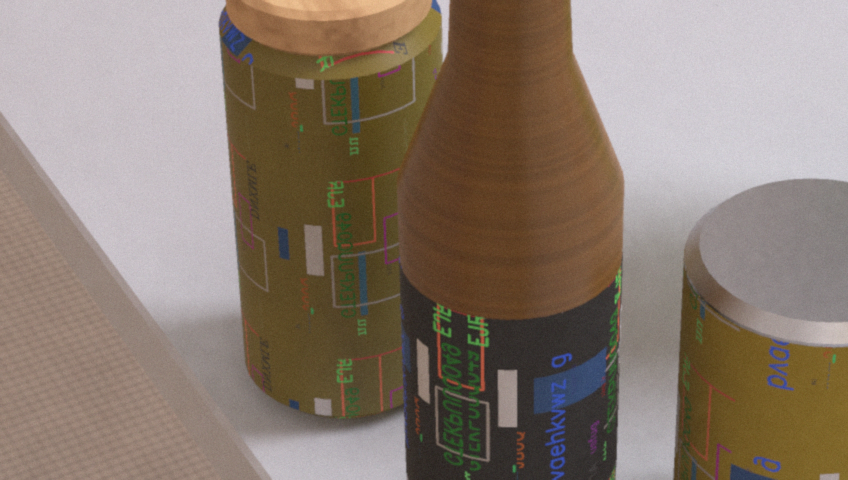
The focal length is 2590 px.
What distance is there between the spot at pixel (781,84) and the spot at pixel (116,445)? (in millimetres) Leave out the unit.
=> 1173
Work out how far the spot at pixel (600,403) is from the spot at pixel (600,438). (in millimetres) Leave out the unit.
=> 13
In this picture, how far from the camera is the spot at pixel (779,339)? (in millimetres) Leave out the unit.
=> 679
